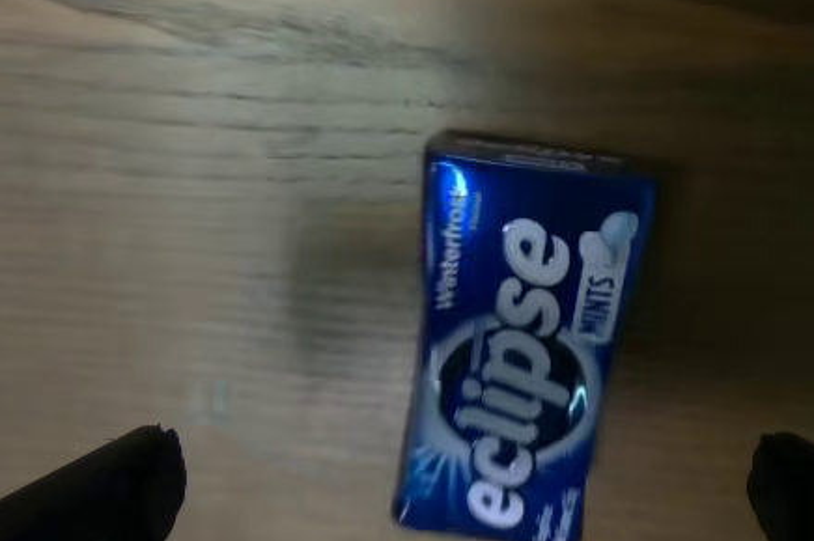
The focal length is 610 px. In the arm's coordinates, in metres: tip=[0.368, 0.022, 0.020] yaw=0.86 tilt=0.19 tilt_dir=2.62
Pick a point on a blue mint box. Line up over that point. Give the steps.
Blue mint box: at (523, 360)
Where the gripper would land: (477, 396)
Gap right in the picture ≈ 0.008 m
Gap up in the picture ≈ 0.008 m
Picture right, in the arm's axes = (cos(yaw), sin(yaw)) = (cos(0.86), sin(0.86)) = (0.652, 0.758)
Picture up, in the arm's axes = (-sin(yaw), cos(yaw)) = (-0.758, 0.652)
Move = gap right × picture right + gap up × picture up = 0.008 × (0.652, 0.758) + 0.008 × (-0.758, 0.652) = (-0.001, 0.011) m
New position = tip + move = (0.368, 0.022) + (-0.001, 0.011) = (0.367, 0.033) m
Length of the move = √((-0.001)² + 0.011²) = 0.011 m
Lined up already (within 0.02 m)? 0.011 < 0.02, so yes
